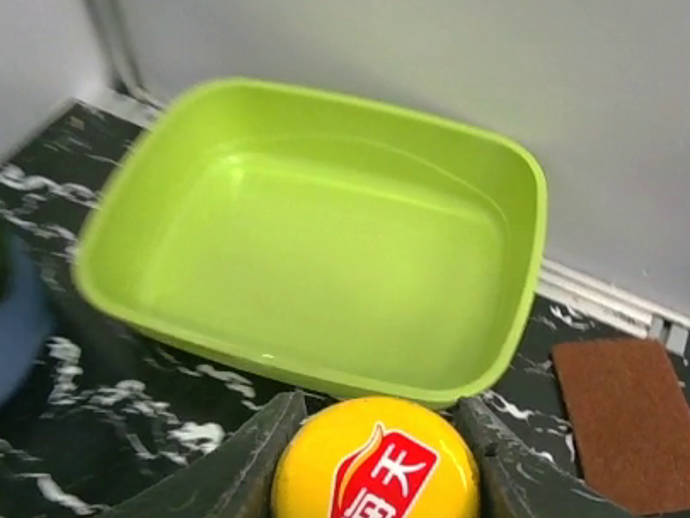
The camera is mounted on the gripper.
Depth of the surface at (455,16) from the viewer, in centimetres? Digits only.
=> 55.1
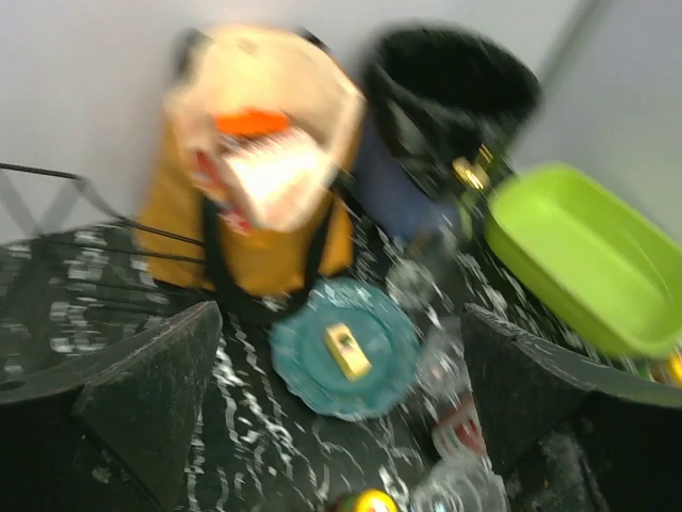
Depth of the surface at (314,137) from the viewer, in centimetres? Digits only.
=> 56.6
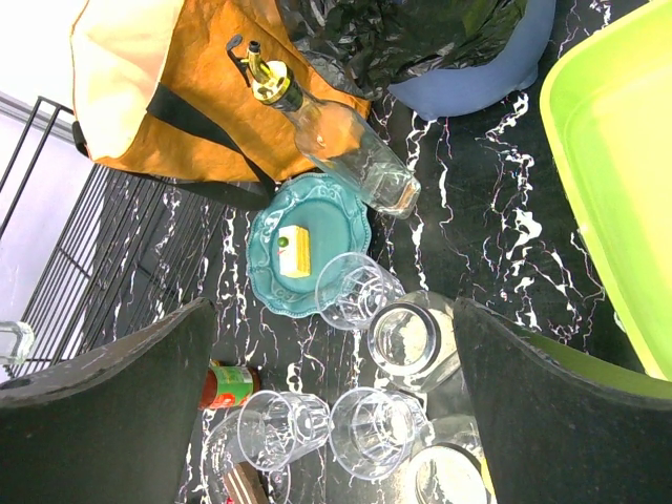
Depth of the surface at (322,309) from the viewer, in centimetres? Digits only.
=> 49.1
